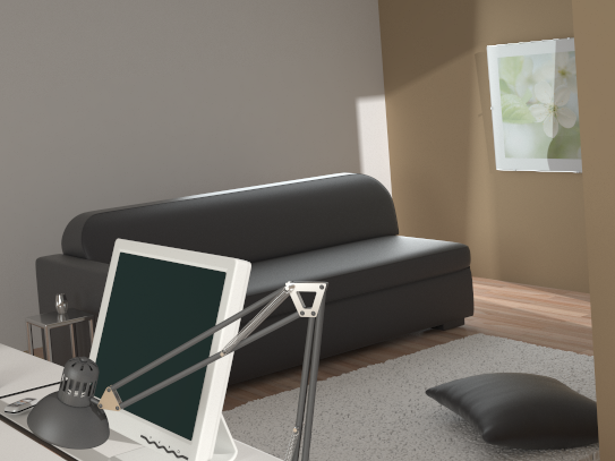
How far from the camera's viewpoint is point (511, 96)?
6.51m

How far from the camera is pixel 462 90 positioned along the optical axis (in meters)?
6.85

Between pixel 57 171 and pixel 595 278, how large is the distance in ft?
12.4

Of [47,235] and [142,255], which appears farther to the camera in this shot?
[47,235]

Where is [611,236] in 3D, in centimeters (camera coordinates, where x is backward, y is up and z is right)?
(-274, -1, 80)

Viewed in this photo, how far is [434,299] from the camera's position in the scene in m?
5.53

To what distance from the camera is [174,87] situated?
6270 mm

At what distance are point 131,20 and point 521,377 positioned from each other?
332 cm

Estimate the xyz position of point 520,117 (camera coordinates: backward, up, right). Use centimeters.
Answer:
(-648, 73, 135)

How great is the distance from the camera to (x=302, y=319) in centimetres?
496

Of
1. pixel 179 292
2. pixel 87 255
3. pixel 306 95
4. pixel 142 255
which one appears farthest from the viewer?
pixel 306 95

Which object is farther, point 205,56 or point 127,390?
point 205,56

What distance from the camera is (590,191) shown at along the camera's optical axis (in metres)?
2.76

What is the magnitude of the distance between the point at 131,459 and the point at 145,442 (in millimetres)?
137

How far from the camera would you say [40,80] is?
5.68m

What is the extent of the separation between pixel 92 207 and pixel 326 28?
87.1 inches

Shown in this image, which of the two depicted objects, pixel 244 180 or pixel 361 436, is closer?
pixel 361 436

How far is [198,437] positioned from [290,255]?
3761 mm

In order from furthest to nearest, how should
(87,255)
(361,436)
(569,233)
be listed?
(569,233) > (87,255) > (361,436)

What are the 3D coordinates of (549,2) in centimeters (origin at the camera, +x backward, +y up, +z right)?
(-620, 140, 148)

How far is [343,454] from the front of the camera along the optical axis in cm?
385

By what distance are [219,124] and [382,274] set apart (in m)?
1.84

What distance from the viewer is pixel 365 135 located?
733 centimetres
